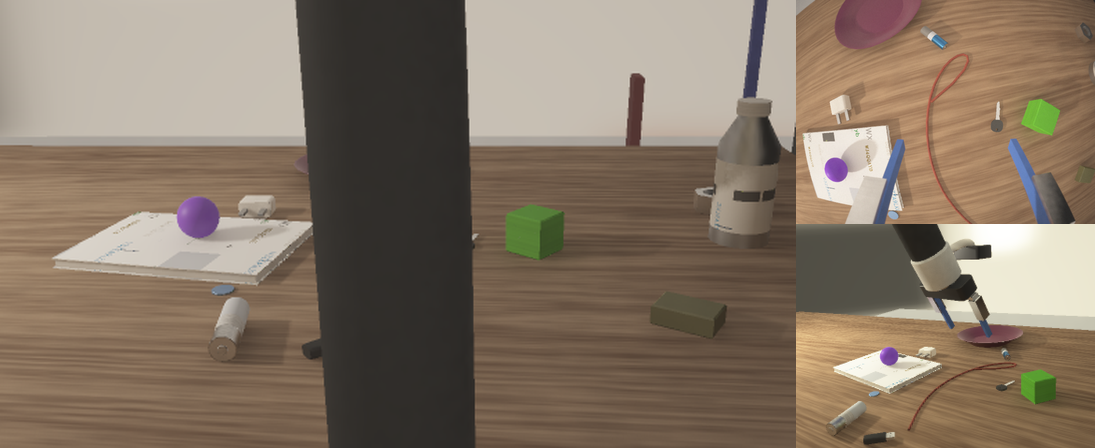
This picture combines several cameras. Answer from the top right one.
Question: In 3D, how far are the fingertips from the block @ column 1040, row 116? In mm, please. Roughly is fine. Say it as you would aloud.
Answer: one hundred thirty-six millimetres

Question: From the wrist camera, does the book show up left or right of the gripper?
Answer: left

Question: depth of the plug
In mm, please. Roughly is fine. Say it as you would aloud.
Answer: two hundred seventeen millimetres

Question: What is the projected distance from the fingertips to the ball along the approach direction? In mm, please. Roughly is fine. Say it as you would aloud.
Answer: twenty-two millimetres

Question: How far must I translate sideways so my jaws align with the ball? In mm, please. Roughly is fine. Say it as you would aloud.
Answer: left one hundred eighty-two millimetres

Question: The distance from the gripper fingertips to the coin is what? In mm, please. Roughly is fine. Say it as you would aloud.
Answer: two hundred eighteen millimetres

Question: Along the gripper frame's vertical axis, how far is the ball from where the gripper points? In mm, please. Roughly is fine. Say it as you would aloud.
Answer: down eighty-four millimetres

